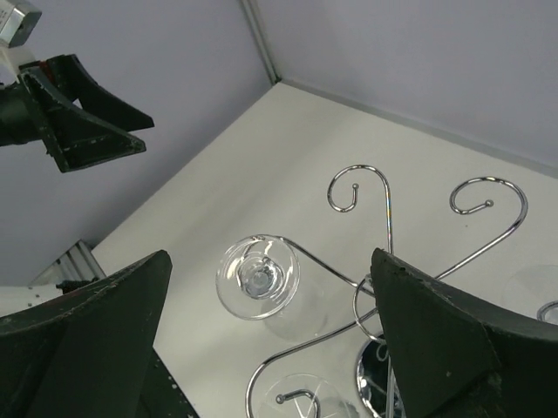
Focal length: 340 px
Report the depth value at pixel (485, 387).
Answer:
About 7.0 cm from the camera.
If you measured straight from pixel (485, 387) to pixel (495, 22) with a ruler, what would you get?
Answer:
Looks like 63.2 cm.
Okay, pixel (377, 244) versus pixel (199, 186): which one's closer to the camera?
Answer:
Pixel (377, 244) is nearer the lens.
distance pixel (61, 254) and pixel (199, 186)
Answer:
Looks like 39.7 cm.
